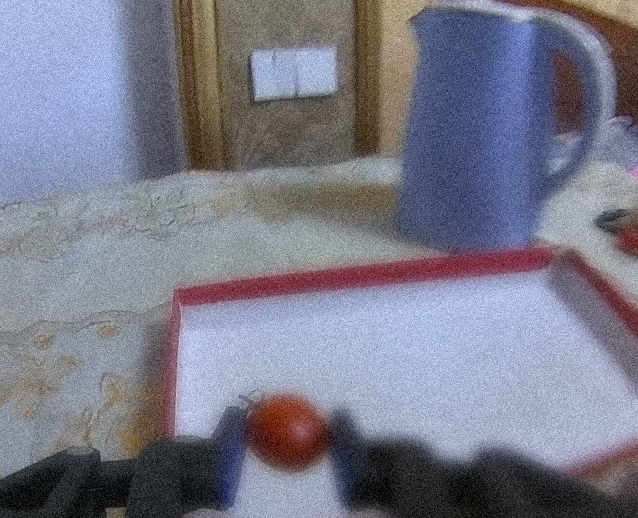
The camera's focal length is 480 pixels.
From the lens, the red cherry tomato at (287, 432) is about 12.8 centimeters away.
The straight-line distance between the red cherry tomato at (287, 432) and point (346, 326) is 20.9 centimeters.
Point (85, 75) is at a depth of 76.6 centimeters.
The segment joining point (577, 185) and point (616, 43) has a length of 106.7 centimeters.
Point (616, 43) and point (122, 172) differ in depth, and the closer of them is point (122, 172).
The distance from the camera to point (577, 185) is 64.2 centimeters.
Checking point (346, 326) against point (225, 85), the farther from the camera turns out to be point (225, 85).
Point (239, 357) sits 30.7 centimeters from the camera.
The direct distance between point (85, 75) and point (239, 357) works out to 71.4 centimeters.
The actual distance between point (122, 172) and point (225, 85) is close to 26.1 centimeters.
